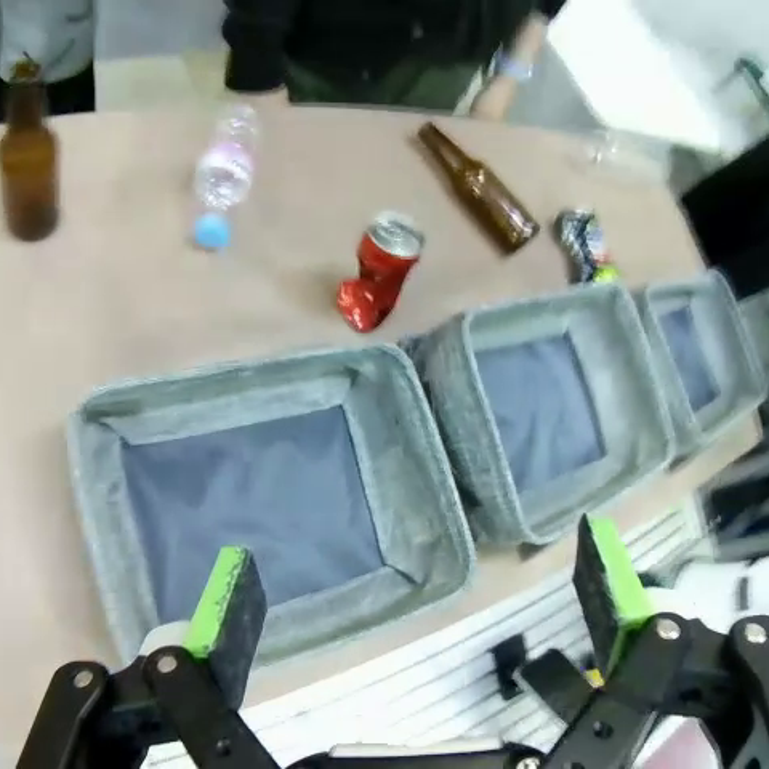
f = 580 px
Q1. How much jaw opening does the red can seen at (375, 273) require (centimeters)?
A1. Around 4.4 cm, I'd say.

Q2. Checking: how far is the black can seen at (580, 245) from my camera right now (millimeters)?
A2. Estimated at 703 mm.

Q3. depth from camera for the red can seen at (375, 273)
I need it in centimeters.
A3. Its depth is about 49.2 cm.

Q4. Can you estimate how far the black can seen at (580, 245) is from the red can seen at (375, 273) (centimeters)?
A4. Estimated: 38.2 cm.

